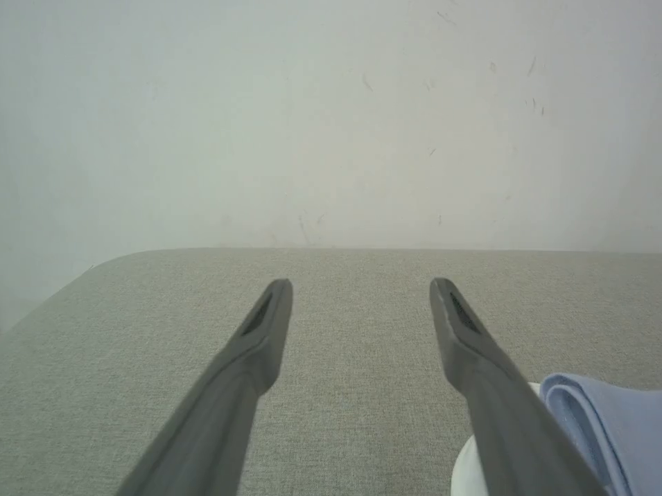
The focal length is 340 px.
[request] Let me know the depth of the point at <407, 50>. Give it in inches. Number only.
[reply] 19.2
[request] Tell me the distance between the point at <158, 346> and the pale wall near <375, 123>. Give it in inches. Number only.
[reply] 16.8
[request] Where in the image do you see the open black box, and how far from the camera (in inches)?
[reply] not in the image
